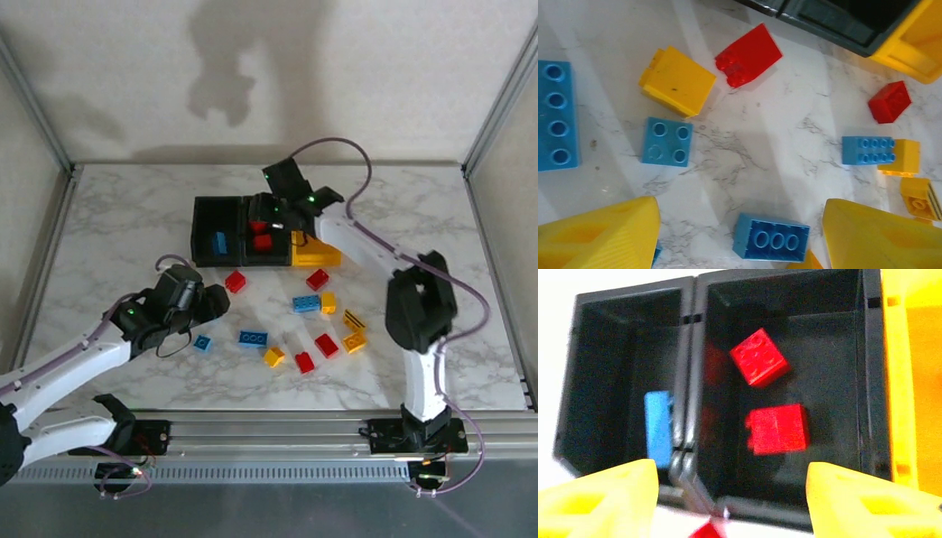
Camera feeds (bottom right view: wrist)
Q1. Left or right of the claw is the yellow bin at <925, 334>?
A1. right

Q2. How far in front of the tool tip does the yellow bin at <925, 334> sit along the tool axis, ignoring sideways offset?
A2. 13.8 cm

